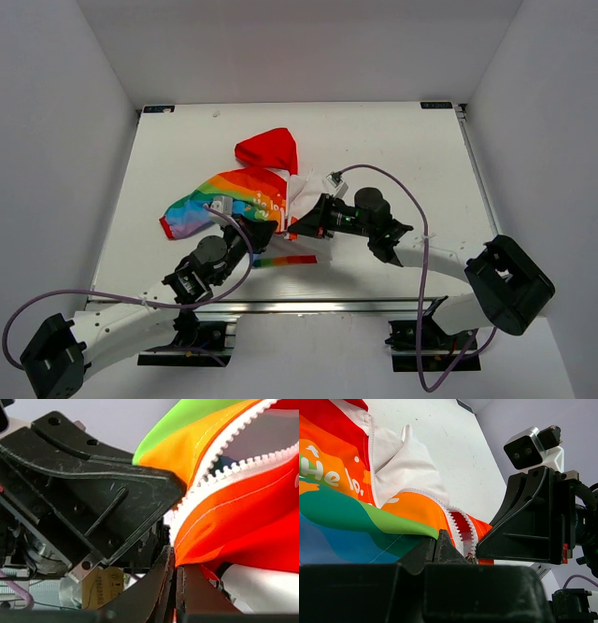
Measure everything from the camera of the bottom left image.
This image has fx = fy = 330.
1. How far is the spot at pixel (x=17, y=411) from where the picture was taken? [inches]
About 26 in.
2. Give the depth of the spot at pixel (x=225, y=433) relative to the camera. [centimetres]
Somewhere near 13 cm.
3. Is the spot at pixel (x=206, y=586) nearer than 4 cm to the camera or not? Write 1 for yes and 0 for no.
0
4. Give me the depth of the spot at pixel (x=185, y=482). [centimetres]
Close to 15 cm.
